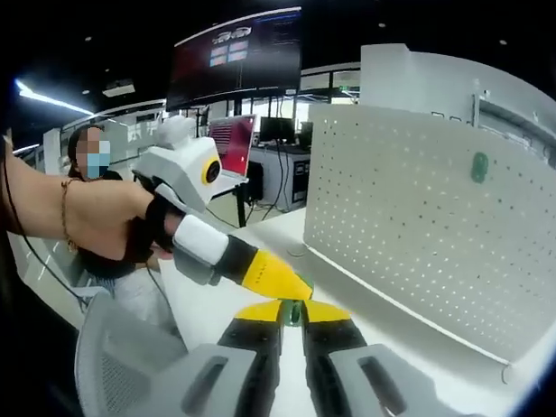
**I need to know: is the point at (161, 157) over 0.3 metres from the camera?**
no

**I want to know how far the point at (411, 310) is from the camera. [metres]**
0.283

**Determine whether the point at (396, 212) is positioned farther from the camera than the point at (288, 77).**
no

